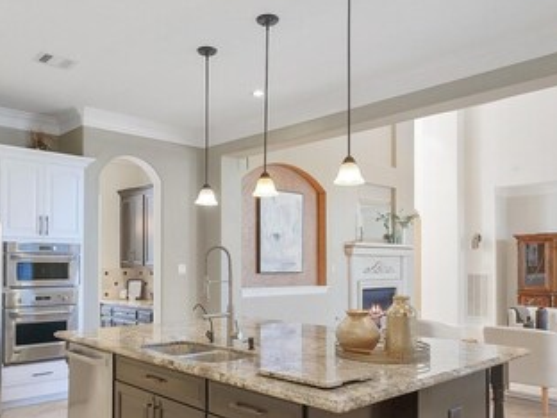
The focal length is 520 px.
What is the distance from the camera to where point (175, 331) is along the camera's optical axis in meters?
3.31

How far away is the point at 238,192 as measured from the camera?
597 centimetres

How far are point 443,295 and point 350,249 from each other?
3.40 metres

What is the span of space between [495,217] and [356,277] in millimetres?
3639

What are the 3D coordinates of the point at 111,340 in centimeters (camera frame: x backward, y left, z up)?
(-290, 97, -76)

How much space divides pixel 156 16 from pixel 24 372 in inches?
125

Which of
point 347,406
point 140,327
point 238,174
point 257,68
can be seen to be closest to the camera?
point 347,406

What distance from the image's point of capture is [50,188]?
4696 mm

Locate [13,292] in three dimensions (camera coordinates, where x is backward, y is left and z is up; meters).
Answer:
(-4.29, 2.28, -0.72)

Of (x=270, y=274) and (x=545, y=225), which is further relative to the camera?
(x=545, y=225)

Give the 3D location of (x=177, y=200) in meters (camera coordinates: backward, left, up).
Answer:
(-5.73, 1.12, 0.07)

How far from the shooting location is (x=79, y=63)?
13.0 feet

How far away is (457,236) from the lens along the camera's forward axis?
10.2m

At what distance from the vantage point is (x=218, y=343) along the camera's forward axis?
9.50 ft

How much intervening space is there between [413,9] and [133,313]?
14.0 ft

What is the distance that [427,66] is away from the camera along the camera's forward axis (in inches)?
159

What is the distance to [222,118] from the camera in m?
5.46

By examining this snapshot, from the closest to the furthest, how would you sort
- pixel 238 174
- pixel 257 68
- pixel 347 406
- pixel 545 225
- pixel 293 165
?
pixel 347 406 → pixel 257 68 → pixel 238 174 → pixel 293 165 → pixel 545 225

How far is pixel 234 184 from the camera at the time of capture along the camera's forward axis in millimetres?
5934

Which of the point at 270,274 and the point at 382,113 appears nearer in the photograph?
the point at 382,113

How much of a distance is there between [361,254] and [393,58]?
4482mm

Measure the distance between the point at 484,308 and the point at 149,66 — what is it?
26.7 ft

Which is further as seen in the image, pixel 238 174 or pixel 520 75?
pixel 238 174
